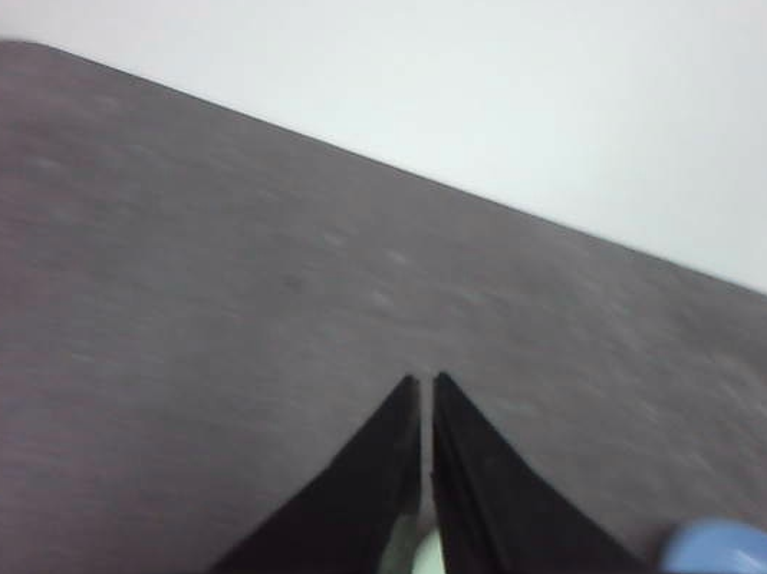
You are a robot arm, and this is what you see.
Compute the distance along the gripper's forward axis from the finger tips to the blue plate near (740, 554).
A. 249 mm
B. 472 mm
A. 249 mm

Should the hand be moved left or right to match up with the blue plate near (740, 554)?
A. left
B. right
B. right

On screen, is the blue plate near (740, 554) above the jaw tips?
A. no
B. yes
A. no

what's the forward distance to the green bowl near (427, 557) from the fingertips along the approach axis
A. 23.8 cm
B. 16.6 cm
B. 16.6 cm

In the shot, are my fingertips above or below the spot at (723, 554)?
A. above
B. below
A. above

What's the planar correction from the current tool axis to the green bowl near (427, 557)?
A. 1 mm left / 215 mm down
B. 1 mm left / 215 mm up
A. 1 mm left / 215 mm down

